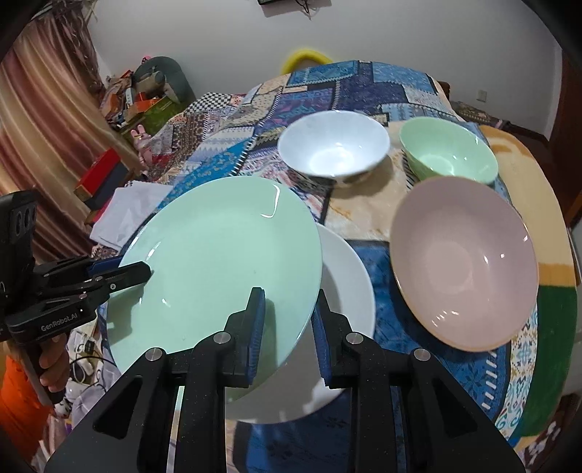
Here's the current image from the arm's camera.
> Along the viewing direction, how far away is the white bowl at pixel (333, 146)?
About 12.1 inches.
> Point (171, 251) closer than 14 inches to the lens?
Yes.
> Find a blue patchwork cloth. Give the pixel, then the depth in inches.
(364, 84), 19.7 inches
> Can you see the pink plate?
Yes.
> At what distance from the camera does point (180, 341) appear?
About 5.1 inches.
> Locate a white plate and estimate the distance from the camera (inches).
(346, 277), 7.1 inches
